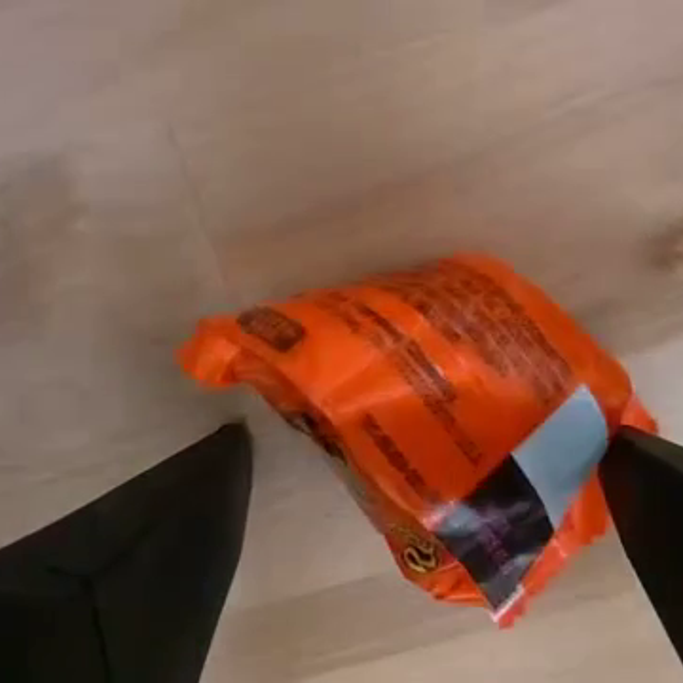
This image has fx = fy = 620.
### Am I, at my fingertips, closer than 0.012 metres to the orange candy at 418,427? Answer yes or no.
no

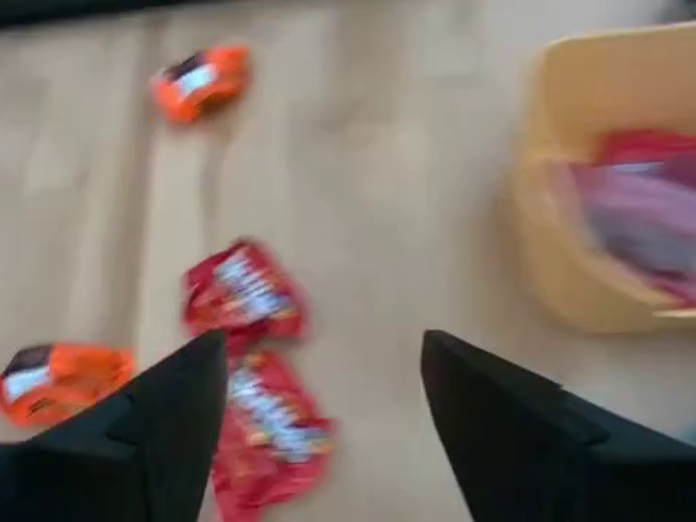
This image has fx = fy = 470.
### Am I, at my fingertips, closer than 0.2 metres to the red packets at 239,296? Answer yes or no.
yes

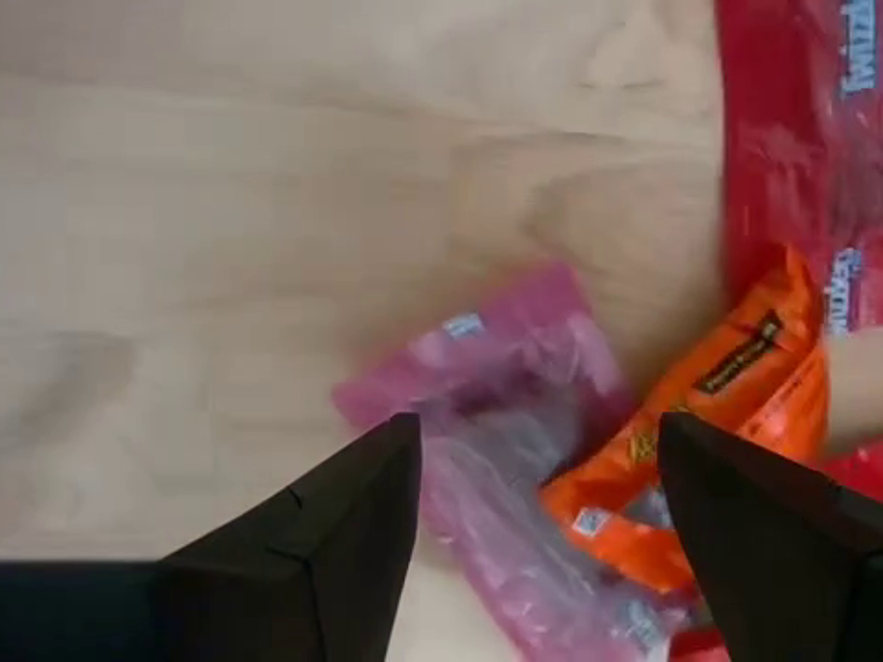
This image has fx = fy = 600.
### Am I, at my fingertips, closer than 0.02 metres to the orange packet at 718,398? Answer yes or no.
no

